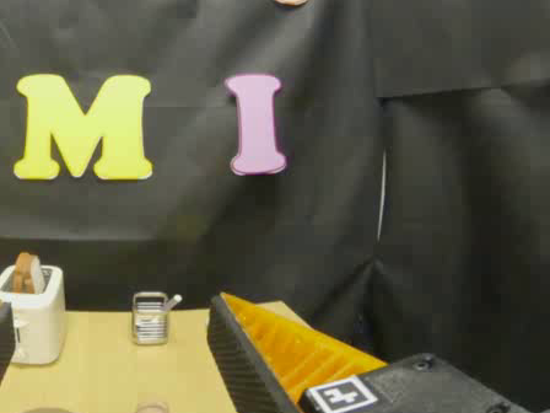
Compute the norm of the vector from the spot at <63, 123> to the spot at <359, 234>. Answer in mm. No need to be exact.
954 millimeters
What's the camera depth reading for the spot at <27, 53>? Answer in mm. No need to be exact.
826 millimeters
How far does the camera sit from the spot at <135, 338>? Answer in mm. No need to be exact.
765 millimeters
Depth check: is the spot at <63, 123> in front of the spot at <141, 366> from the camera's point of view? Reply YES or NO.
NO
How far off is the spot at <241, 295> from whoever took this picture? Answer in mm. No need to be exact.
1147 millimeters
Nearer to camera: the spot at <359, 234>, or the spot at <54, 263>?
The spot at <54, 263>
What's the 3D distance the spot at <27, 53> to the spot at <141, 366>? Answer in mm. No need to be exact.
919 millimeters
